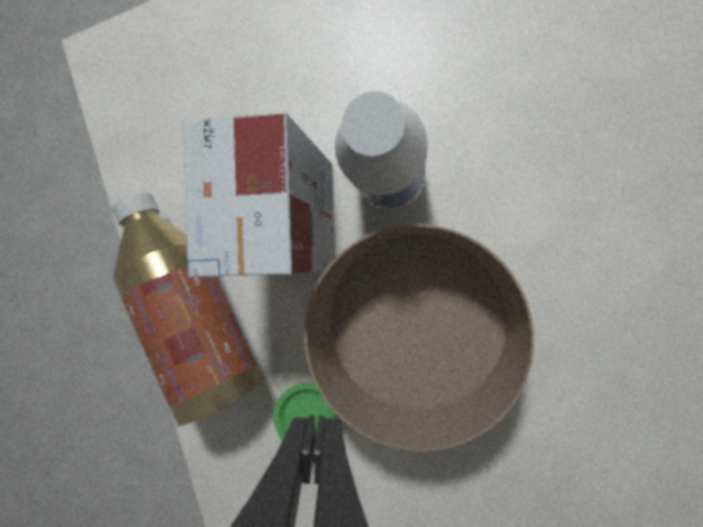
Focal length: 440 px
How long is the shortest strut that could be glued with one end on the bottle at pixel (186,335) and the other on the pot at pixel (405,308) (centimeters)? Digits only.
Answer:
5
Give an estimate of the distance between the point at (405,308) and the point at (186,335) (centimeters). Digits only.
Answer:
15
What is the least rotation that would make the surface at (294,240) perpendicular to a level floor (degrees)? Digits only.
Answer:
2
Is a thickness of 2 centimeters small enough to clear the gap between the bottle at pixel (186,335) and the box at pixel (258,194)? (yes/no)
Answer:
yes
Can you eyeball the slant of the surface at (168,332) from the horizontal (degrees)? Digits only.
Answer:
6
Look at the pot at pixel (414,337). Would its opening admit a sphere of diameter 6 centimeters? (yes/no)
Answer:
yes
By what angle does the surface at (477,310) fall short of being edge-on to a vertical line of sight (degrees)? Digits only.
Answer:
90
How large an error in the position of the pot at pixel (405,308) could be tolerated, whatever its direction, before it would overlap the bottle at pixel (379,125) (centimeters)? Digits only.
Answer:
2
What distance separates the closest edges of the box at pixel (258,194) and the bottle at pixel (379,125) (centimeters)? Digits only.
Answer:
2
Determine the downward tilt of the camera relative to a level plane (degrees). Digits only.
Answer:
81
